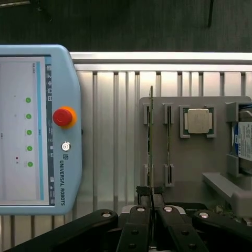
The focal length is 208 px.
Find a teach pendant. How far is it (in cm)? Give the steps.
Location: (21, 129)
Edge pixels: (28, 45), (28, 215)
Apparent span = 215 − 45 = 170 px
Real span ≈ 29.4 cm
Distance = focal length × real span / apparent span = 208 × 29.4 / 170 = 36.0 cm
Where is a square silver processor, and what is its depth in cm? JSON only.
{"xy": [199, 121], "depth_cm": 36.6}
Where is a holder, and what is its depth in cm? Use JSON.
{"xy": [194, 168], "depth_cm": 38.1}
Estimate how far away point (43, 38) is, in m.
1.207
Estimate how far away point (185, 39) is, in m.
1.220
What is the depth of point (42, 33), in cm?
120.8
